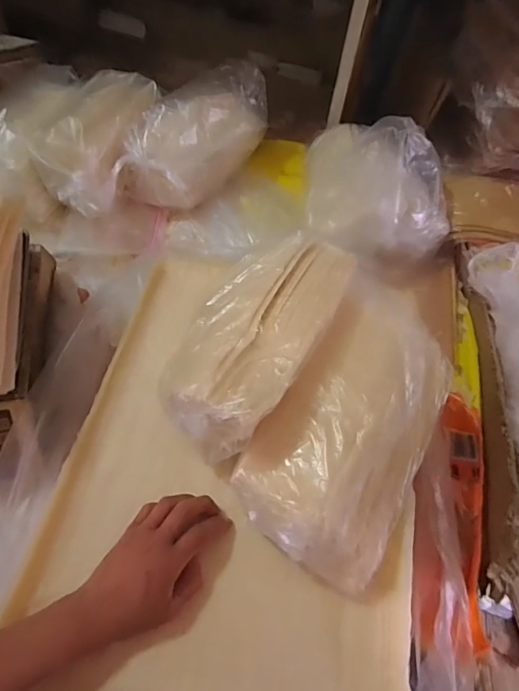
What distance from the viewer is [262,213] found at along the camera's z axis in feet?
2.433

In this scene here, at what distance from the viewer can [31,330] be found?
0.525 m

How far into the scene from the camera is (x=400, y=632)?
0.400m

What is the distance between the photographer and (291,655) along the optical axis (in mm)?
395

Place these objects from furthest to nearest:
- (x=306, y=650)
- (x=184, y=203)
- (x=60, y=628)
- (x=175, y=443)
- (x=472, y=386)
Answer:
(x=184, y=203) → (x=472, y=386) → (x=175, y=443) → (x=306, y=650) → (x=60, y=628)

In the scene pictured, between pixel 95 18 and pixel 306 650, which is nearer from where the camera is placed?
pixel 306 650

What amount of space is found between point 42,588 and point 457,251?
761 mm

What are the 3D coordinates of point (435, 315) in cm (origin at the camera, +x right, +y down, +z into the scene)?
(27.4, -4.9, 66.0)

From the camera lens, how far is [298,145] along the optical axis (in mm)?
880

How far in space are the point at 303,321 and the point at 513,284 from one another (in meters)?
0.265

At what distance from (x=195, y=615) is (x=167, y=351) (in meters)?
0.282

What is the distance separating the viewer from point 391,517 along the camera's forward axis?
16.65 inches

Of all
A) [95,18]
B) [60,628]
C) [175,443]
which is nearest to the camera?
[60,628]

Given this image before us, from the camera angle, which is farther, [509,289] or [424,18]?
[424,18]

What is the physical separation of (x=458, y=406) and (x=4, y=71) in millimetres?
956

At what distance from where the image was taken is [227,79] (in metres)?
0.731

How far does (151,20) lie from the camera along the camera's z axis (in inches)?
44.11

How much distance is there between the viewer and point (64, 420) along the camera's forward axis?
500mm

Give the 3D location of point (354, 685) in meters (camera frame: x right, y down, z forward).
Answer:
(0.082, 0.293, 0.387)

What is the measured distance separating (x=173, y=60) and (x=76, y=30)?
0.909 ft

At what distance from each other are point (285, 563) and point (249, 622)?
58mm

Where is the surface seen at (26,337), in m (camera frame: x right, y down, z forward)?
(-0.277, -0.011, 0.509)

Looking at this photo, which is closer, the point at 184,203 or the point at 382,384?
the point at 382,384
